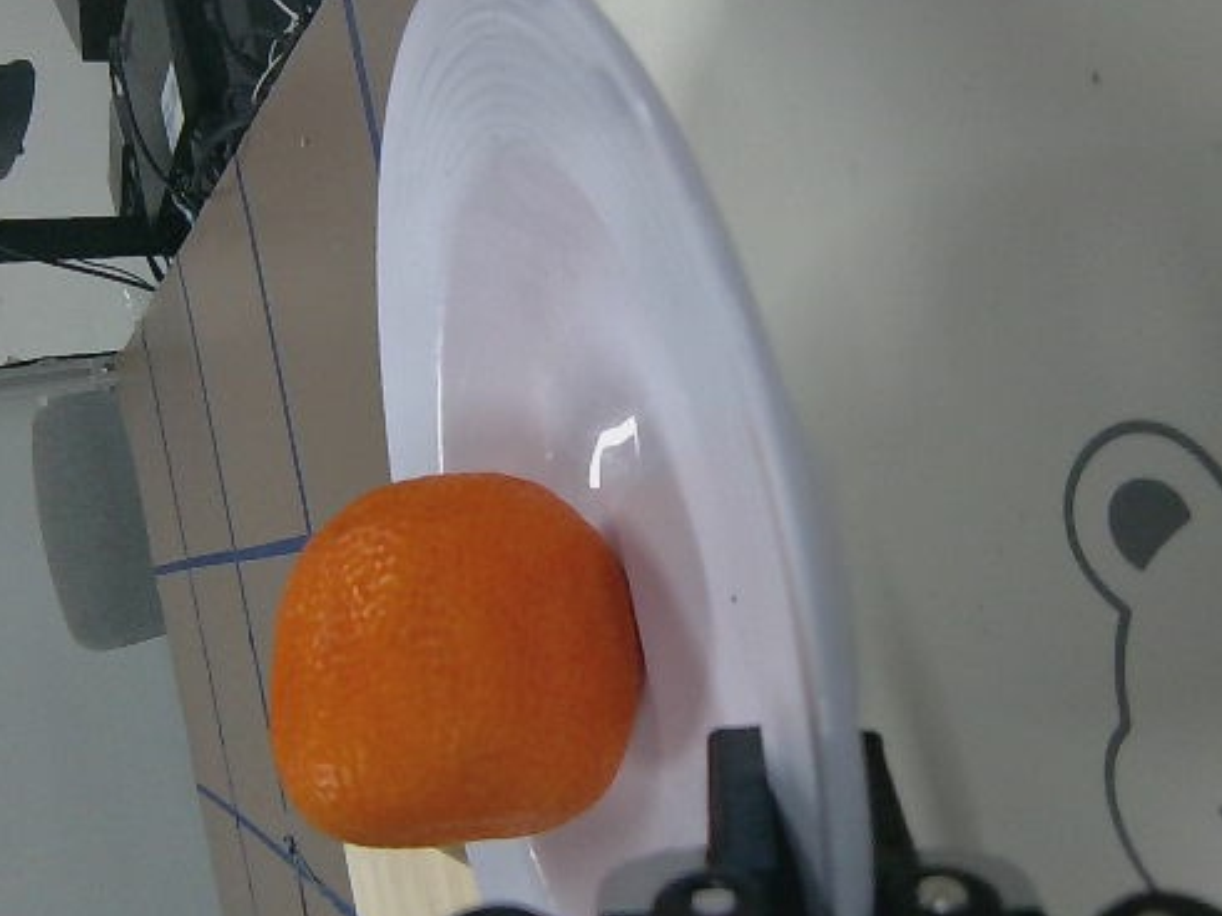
Kindly provide the distance between the orange at pixel <459, 660> and the white round plate at pixel <568, 329>.
A. 279 millimeters
B. 72 millimeters
C. 549 millimeters
D. 142 millimeters
=> B
The white round plate vs the orange, which is nearer the lens?
A. the white round plate
B. the orange
=> B
the orange how wide
A. 65 millimeters
B. 37 millimeters
C. 114 millimeters
D. 199 millimeters
=> A
